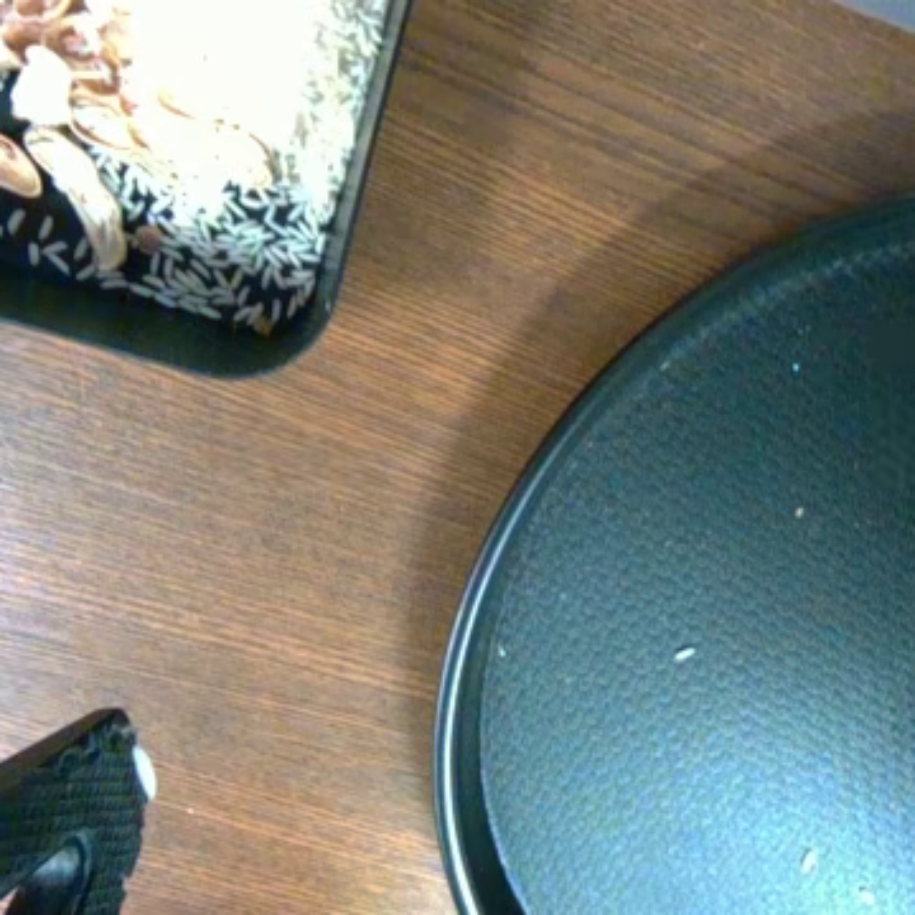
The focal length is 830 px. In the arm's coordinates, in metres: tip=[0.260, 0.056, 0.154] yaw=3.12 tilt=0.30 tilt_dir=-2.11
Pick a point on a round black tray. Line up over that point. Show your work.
Round black tray: pixel (878, 512)
Going straight down, the gripper lands at: (464, 462)
Error right in the image ≈ 0.140 m
Error up in the image ≈ -0.020 m
Image right, in the arm's axes = (cos(yaw), sin(yaw)) = (cos(3.12), sin(3.12)) = (-1.000, 0.022)
Image up, in the arm's axes = (-sin(yaw), cos(yaw)) = (-0.022, -1.000)
Move = error right × image right + error up × image up = 0.140 × (-1.000, 0.022) + (-0.020) × (-0.022, -1.000) = (-0.140, 0.023) m
Goal = tip + move = (0.260, 0.056) + (-0.140, 0.023) = (0.120, 0.079) m
Length of the move = √((-0.140)² + 0.023²) = 0.142 m
Lined up before moving (within 0.02 m)? 0.142 ≥ 0.02, so no
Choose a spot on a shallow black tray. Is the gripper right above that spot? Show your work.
Shallow black tray: pixel (280, 316)
Going straight down, the gripper lands at: (464, 462)
Error right in the image ≈ -0.053 m
Error up in the image ≈ 0.045 m
Image right, in the arm's axes = (cos(yaw), sin(yaw)) = (cos(3.12), sin(3.12)) = (-1.000, 0.022)
Image up, in the arm's axes = (-sin(yaw), cos(yaw)) = (-0.022, -1.000)
Move = error right × image right + error up × image up = -0.053 × (-1.000, 0.022) + 0.045 × (-0.022, -1.000) = (0.052, -0.046) m
Goal = tip + move = (0.260, 0.056) + (0.052, -0.046) = (0.312, 0.010) m
Length of the move = √(0.052² + (-0.046)²) = 0.069 m
Lined up (within 0.02 m)? 0.069 ≥ 0.02, so no
